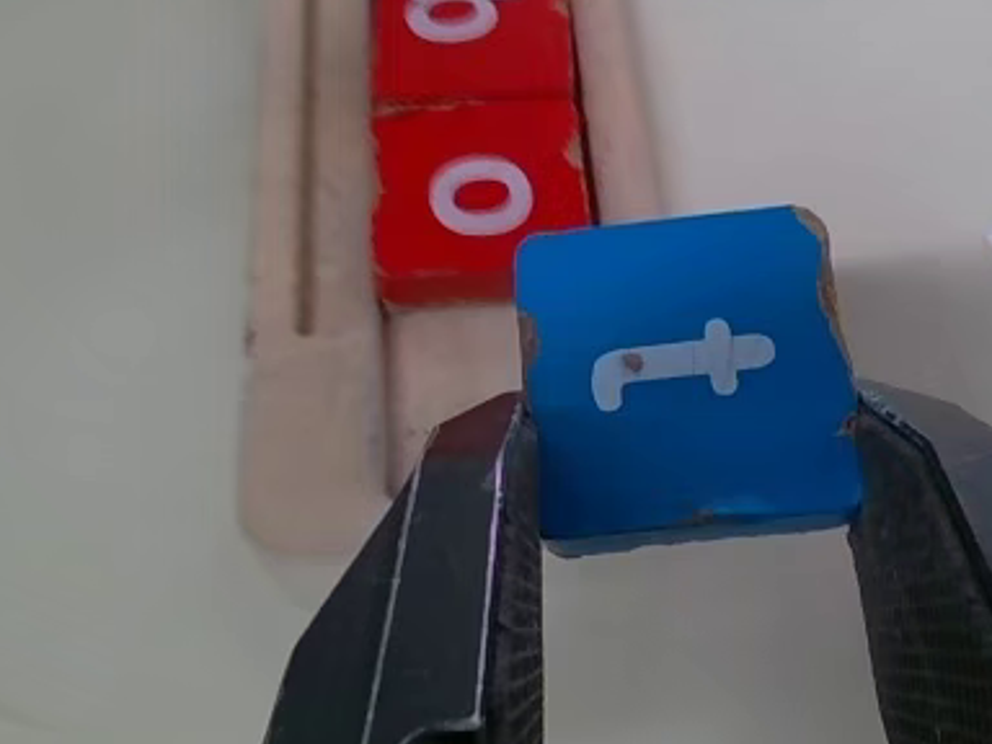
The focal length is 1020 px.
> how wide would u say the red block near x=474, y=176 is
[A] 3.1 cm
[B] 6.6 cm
A
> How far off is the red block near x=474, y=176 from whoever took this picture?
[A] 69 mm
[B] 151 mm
B
